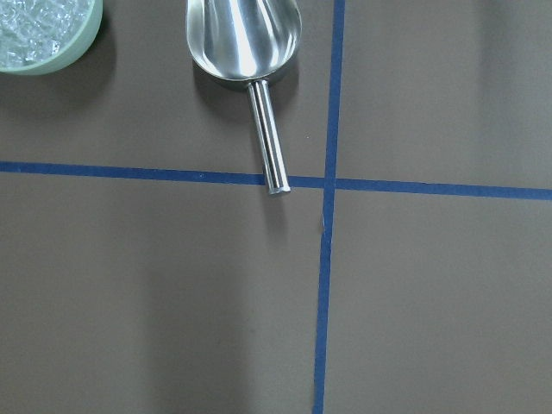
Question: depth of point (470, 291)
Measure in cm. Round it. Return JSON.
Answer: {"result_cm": 36}

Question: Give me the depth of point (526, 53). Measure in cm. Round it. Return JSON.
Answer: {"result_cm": 37}

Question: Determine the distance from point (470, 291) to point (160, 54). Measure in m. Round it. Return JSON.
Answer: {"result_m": 0.36}

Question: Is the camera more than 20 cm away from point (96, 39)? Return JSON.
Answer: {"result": true}

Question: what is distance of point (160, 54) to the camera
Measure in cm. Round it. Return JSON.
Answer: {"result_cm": 37}

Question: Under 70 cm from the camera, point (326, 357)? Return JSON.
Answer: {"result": true}

